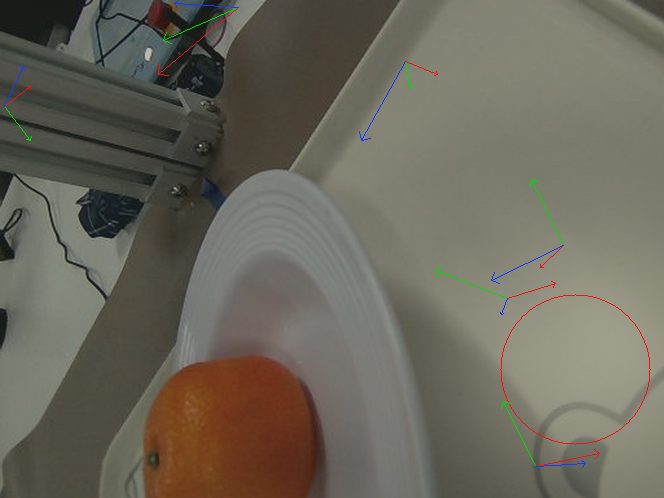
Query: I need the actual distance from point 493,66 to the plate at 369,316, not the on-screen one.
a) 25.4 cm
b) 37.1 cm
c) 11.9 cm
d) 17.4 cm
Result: c
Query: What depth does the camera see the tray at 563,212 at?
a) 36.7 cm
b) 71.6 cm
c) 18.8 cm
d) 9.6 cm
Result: c
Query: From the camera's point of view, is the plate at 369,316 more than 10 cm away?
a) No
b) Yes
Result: b
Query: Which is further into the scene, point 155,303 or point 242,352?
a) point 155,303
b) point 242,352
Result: a
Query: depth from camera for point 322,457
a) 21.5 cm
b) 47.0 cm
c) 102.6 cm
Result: a
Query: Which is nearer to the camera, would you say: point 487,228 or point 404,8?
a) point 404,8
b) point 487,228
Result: b
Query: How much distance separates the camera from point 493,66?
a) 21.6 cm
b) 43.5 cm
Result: a
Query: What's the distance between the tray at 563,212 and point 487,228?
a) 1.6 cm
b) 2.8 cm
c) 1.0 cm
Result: b
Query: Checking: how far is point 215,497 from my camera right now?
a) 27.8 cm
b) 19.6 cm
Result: b
